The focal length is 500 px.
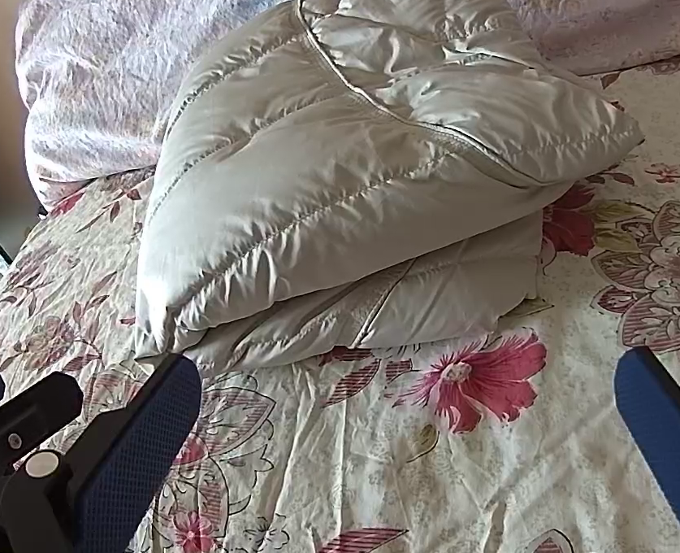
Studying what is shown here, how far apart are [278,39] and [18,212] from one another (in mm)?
1034

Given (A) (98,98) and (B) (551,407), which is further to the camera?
(A) (98,98)

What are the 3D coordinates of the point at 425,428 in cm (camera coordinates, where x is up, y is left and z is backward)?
(-7.7, -4.1, -24.1)

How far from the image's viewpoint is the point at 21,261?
1.998 ft

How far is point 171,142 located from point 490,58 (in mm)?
227

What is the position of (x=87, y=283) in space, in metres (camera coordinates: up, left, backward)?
(-0.014, 0.268, -0.482)

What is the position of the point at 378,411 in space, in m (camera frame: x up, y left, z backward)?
(-0.072, -0.019, -0.260)

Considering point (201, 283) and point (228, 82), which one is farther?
point (228, 82)

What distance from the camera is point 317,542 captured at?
0.220m

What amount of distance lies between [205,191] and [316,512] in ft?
0.593

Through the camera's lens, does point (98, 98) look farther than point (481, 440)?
Yes

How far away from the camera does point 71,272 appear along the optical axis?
0.512m

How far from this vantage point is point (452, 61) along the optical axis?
11.07 inches

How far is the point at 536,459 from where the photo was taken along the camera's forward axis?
0.678 ft

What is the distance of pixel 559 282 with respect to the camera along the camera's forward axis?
0.875 ft

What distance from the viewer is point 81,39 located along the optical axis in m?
0.572

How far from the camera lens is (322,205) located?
23.6cm

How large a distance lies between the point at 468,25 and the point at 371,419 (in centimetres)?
25.1

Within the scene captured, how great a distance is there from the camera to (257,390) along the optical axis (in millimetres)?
301

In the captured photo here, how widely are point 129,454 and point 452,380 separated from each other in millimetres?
197

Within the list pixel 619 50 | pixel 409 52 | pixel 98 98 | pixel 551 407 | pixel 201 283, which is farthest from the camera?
pixel 98 98

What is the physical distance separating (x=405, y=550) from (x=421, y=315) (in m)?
0.118

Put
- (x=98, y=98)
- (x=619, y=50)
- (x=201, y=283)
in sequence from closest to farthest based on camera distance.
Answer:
(x=201, y=283), (x=619, y=50), (x=98, y=98)
